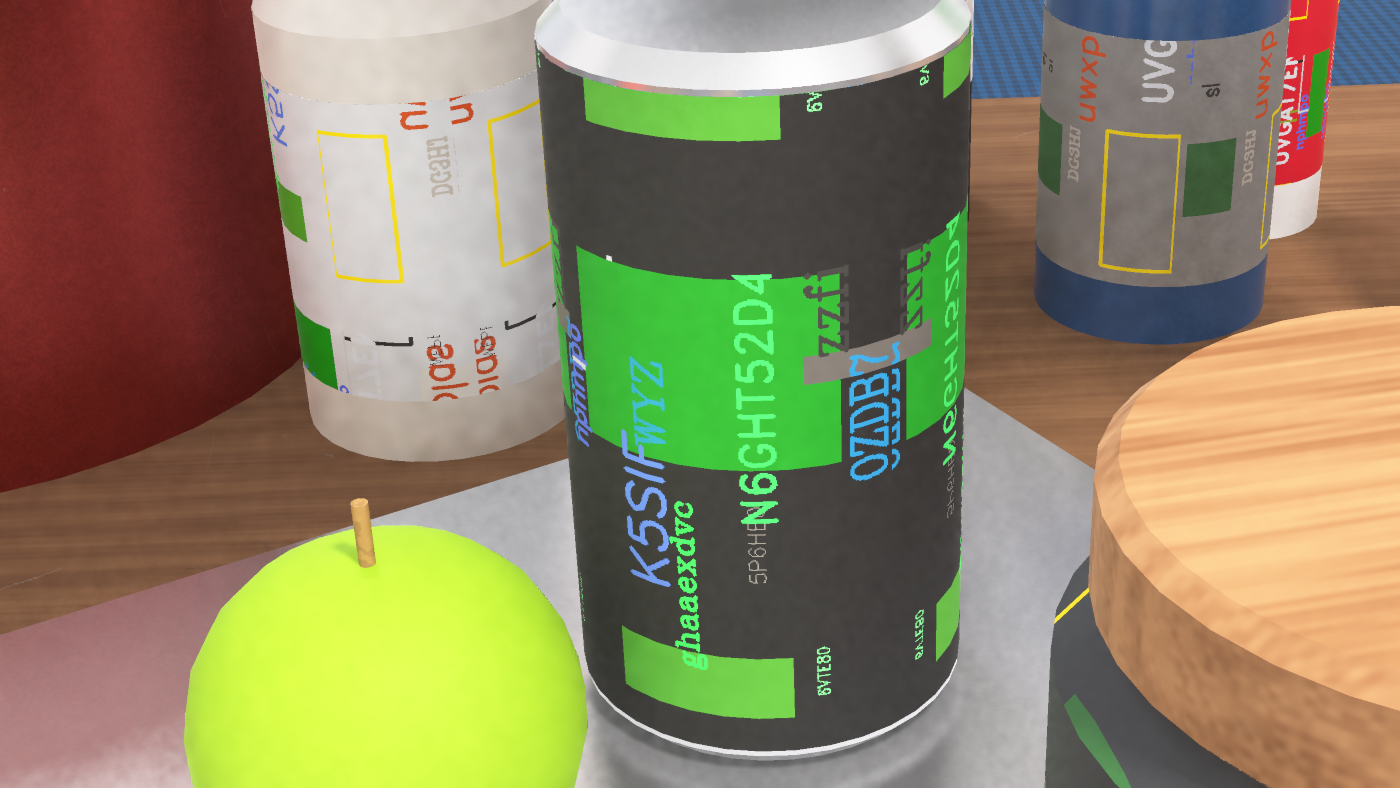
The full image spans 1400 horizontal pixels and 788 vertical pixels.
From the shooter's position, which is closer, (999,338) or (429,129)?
(429,129)

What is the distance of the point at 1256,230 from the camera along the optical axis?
19.22 inches

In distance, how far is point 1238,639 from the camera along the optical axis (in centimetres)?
15.8

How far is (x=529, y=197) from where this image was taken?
0.441 m

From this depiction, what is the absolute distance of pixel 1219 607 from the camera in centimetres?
16.0

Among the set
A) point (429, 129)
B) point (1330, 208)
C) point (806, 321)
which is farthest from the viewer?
point (1330, 208)

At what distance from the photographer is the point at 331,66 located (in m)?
0.417

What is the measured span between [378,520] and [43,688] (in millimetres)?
76

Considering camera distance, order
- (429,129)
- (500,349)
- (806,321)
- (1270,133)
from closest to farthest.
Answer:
(806,321), (429,129), (500,349), (1270,133)

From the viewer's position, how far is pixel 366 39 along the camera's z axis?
16.22 inches

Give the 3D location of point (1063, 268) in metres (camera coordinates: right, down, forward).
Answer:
(0.087, -0.030, 0.497)

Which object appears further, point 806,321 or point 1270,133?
point 1270,133

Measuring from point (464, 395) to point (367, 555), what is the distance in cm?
15.4

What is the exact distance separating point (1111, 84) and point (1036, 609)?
0.143m

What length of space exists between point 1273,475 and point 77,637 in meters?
0.269

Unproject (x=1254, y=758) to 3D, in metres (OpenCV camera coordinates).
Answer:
(0.043, 0.028, 0.160)

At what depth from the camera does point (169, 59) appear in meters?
0.440

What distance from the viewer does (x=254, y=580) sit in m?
0.306

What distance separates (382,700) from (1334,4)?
1.129 feet

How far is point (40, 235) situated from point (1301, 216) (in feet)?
1.039

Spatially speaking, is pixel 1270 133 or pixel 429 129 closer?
pixel 429 129

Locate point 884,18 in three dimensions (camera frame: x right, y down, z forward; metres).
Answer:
(0.027, -0.054, 0.299)

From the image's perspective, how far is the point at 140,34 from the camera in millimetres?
432
